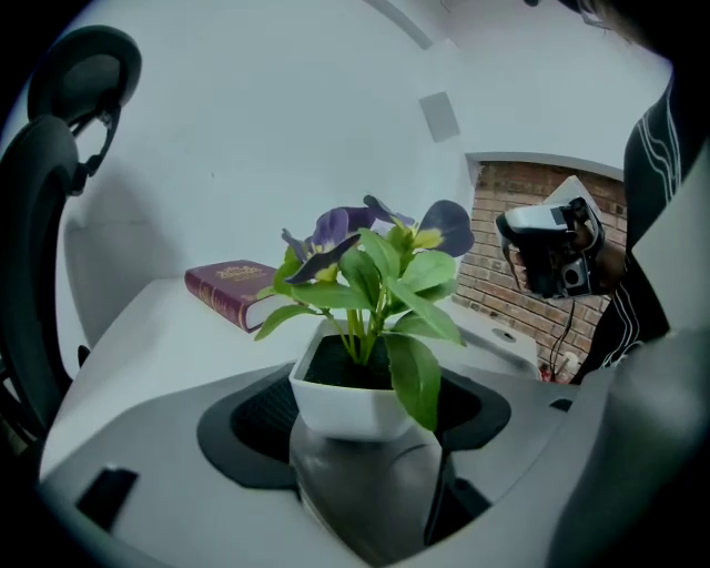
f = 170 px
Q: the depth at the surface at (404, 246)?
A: ~4.0 in
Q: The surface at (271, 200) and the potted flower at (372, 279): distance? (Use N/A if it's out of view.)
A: ~16.4 in
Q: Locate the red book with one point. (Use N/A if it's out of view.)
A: (231, 292)
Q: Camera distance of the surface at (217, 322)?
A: ~7.9 in
